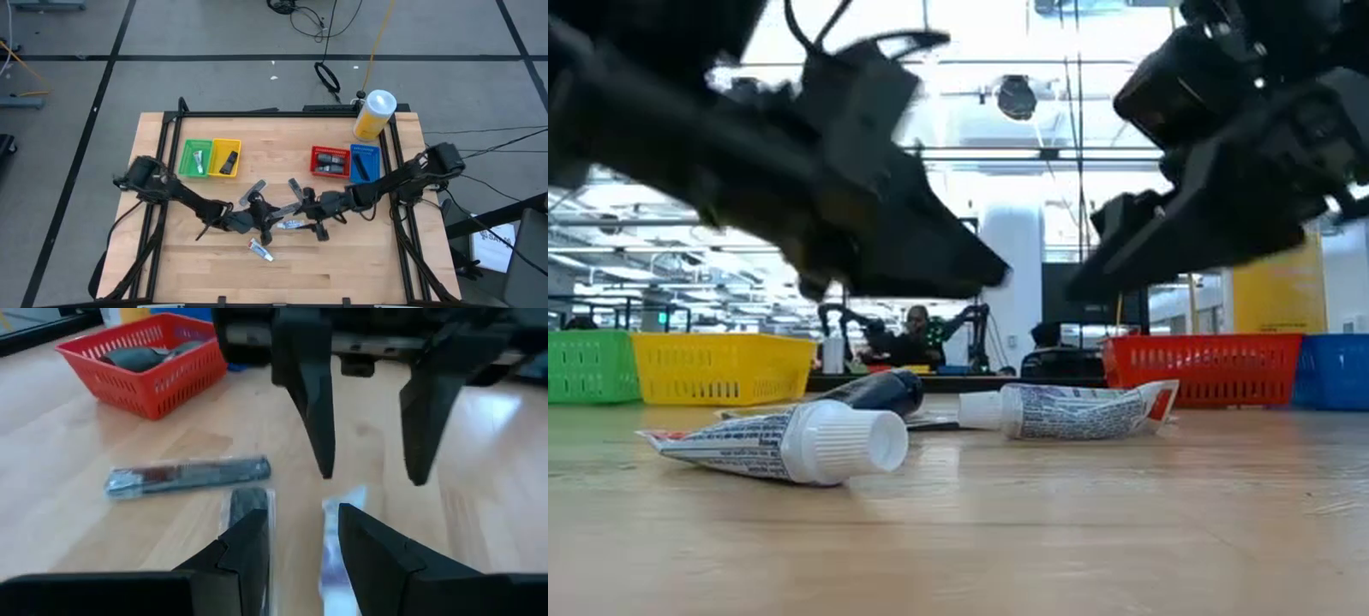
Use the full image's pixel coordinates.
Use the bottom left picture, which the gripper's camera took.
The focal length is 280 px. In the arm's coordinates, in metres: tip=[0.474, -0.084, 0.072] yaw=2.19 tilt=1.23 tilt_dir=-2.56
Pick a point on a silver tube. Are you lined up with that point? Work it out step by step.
Silver tube: pixel (332, 549)
Going straight down, the gripper lands at: (279, 599)
Gap right in the image ~ 0.035 m
Gap up in the image ~ 0.032 m
Image right, in the arm's axes = (cos(yaw), sin(yaw)) = (cos(2.19), sin(2.19)) = (-0.580, 0.814)
Image up, in the arm's axes = (-sin(yaw), cos(yaw)) = (-0.814, -0.580)
Move = gap right * image right + gap up * image up = 0.035 * (-0.580, 0.814) + 0.032 * (-0.814, -0.580) = (-0.046, 0.010) m
Goal = tip + move = (0.474, -0.084) + (-0.046, 0.010) = (0.428, -0.074) m
Distance to move = sqrt((-0.046)**2 + 0.010**2) = 0.047 m
Lined up (within 0.02 m)? 0.047 >= 0.02, so no
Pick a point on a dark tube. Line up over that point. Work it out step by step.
Dark tube: pixel (189, 475)
Going straight down, the gripper lands at: (279, 599)
Gap right in the image ~ -0.073 m
Gap up in the image ~ 0.095 m
Image right, in the arm's axes = (cos(yaw), sin(yaw)) = (cos(2.19), sin(2.19)) = (-0.580, 0.814)
Image up, in the arm's axes = (-sin(yaw), cos(yaw)) = (-0.814, -0.580)
Move = gap right * image right + gap up * image up = -0.073 * (-0.580, 0.814) + 0.095 * (-0.814, -0.580) = (-0.035, -0.115) m
Goal = tip + move = (0.474, -0.084) + (-0.035, -0.115) = (0.439, -0.199) m
Distance to move = sqrt((-0.035)**2 + (-0.115)**2) = 0.120 m
Lined up to begin with (within 0.02 m)? 0.120 >= 0.02, so no
